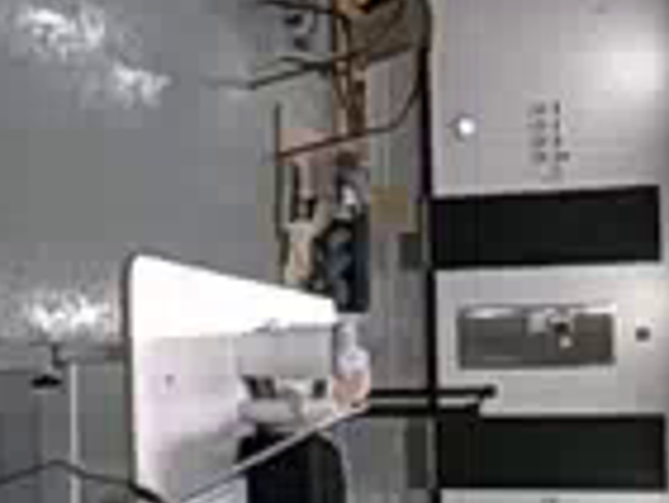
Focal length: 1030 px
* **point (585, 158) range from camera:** 8.16 meters
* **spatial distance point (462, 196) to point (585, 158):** 0.99 meters
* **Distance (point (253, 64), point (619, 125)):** 4.41 meters
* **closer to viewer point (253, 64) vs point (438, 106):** point (253, 64)
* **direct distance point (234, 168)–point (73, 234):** 1.53 meters
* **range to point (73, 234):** 2.72 meters
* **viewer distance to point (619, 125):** 8.12 meters
